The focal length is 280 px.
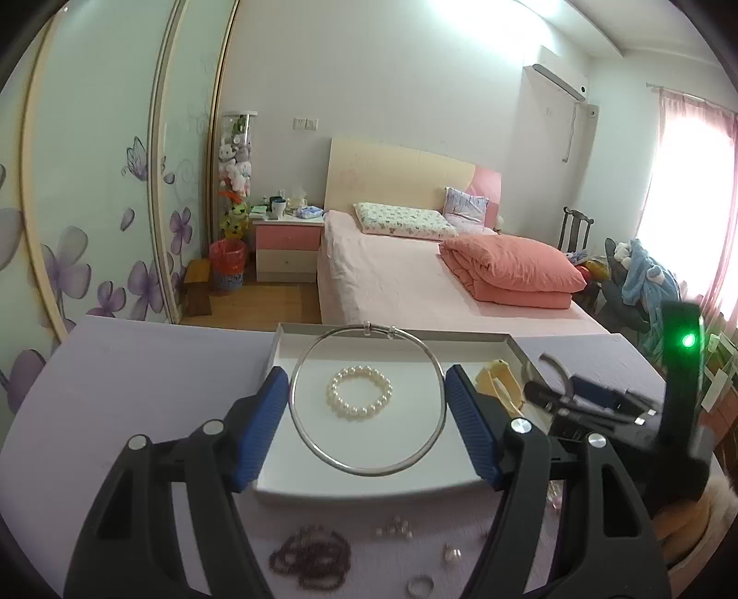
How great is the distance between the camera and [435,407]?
0.29 m

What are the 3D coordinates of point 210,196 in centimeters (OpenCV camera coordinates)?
(-114.3, -75.6, 172.2)

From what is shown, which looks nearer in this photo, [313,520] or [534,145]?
[313,520]

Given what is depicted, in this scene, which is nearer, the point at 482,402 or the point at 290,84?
the point at 482,402

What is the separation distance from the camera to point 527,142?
2026 mm

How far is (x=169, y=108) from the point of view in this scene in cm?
86.8

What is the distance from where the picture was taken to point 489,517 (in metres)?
0.18

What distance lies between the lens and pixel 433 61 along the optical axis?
5.120ft

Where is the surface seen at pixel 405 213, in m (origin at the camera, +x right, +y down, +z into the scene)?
(0.262, -0.611, 1.897)

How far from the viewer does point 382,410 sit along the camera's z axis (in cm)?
27.8

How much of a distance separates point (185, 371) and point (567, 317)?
5.081 feet

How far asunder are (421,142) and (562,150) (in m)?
1.64

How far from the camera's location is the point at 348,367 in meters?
0.32

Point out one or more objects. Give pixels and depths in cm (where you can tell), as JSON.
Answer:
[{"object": "dark red bead bracelet", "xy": [314, 562]}, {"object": "thin silver hoop bangle", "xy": [434, 364]}, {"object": "white tray", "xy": [360, 484], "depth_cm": 20.2}, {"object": "ring", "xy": [419, 586]}, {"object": "pearl bracelet", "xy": [360, 392]}]

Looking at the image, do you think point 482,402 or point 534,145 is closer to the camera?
point 482,402

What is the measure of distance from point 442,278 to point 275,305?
98.8 centimetres

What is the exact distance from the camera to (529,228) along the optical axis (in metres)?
2.50

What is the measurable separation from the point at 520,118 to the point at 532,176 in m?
0.60
